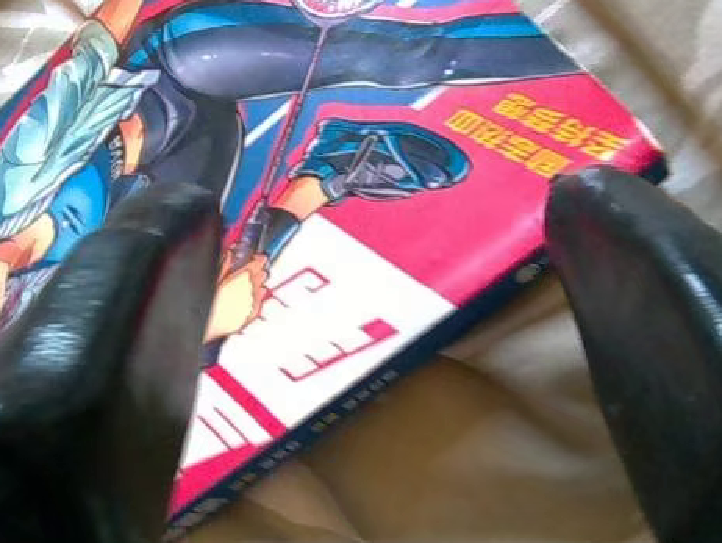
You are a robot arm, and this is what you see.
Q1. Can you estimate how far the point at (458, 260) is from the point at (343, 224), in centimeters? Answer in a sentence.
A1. A straight line from the point at (343, 224) to the point at (458, 260) would be 3.0 cm long.

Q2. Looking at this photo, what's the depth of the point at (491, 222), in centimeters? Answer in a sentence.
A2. The point at (491, 222) appears at a camera distance of 13.1 cm.

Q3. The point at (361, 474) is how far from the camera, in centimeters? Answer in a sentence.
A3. The camera sees the point at (361, 474) at a depth of 13.6 cm.

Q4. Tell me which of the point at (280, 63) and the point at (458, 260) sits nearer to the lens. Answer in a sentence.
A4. Looking at the point at (280, 63) and the point at (458, 260), the camera sits closer to the point at (458, 260).

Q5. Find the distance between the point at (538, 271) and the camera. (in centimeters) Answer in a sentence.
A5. The point at (538, 271) is at a depth of 13.1 cm.

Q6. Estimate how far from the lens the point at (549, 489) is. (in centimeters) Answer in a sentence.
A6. The range from the camera to the point at (549, 489) is 12.9 cm.

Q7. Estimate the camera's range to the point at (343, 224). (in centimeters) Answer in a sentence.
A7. From the lens, the point at (343, 224) is about 14.5 cm away.

